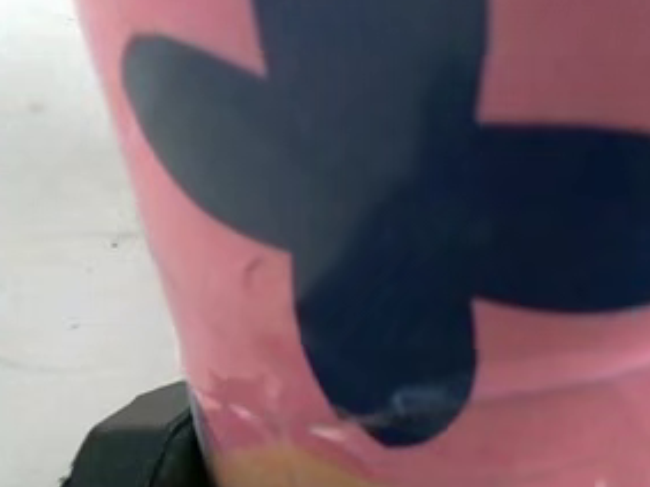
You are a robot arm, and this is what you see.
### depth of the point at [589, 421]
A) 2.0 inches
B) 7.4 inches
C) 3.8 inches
A) 2.0 inches

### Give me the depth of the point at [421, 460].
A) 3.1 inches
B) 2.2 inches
B) 2.2 inches

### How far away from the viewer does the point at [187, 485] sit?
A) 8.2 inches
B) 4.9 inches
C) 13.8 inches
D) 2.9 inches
D) 2.9 inches

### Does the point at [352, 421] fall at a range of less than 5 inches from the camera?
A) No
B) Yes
B) Yes

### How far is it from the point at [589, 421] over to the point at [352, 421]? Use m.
0.014 meters

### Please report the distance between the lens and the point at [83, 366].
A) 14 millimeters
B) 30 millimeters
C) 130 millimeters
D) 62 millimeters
C) 130 millimeters

